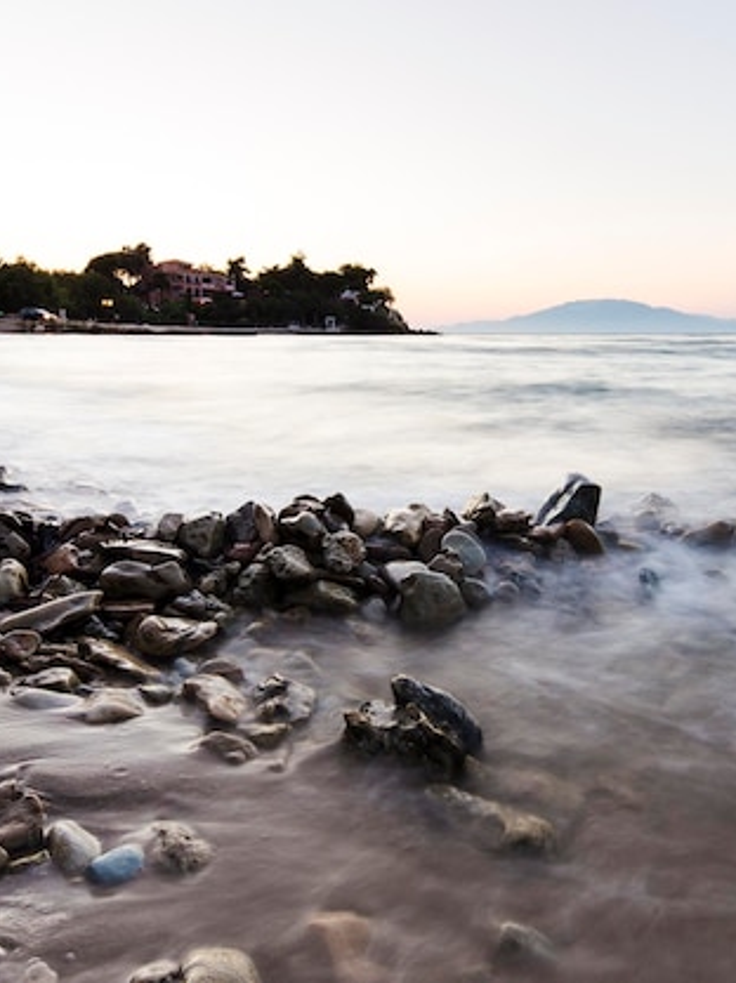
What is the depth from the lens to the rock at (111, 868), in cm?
172.7
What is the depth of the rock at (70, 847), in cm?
176.9
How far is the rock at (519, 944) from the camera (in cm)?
160.6
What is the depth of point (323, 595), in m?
3.494
